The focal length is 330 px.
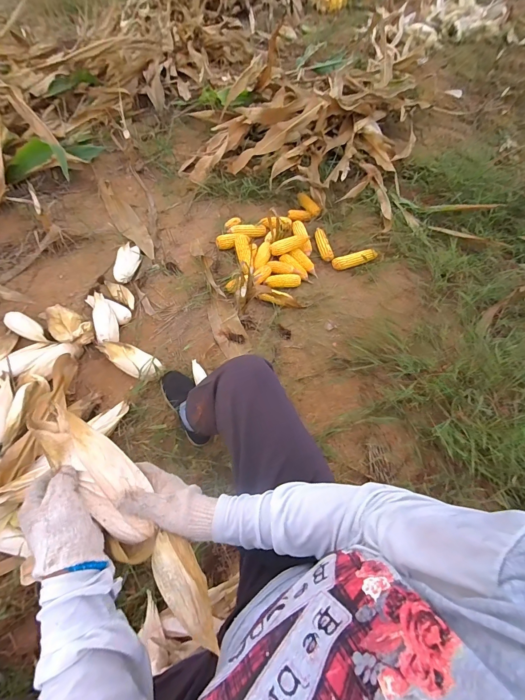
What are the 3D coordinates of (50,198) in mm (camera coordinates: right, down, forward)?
(-882, -633, 1370)

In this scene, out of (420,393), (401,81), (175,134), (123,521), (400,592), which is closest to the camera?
(400,592)

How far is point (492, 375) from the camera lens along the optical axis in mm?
1064

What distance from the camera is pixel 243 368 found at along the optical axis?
0.58 metres

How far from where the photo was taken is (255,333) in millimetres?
1130

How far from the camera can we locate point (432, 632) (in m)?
0.22

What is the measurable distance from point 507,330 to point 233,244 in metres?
1.06

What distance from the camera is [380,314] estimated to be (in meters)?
1.18

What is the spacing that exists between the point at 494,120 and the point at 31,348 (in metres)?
2.85

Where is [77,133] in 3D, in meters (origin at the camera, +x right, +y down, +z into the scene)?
(-0.851, -0.996, 1.513)

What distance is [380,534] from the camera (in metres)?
0.34

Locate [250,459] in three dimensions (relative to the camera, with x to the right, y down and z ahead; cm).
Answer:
(-2.0, 18.1, 54.4)

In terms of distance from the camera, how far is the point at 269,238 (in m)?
1.36

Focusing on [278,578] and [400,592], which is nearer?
[400,592]

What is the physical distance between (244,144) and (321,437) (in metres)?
1.41

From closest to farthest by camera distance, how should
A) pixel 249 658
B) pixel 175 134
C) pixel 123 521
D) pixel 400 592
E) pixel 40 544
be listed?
1. pixel 400 592
2. pixel 249 658
3. pixel 40 544
4. pixel 123 521
5. pixel 175 134

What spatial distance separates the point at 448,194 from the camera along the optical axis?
5.130ft

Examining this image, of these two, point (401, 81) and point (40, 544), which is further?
point (401, 81)

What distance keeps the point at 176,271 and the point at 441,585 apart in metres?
1.18

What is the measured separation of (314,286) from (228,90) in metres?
1.08

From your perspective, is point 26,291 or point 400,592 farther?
point 26,291

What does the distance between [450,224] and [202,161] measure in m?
1.14

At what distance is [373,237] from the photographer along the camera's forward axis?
4.581 feet
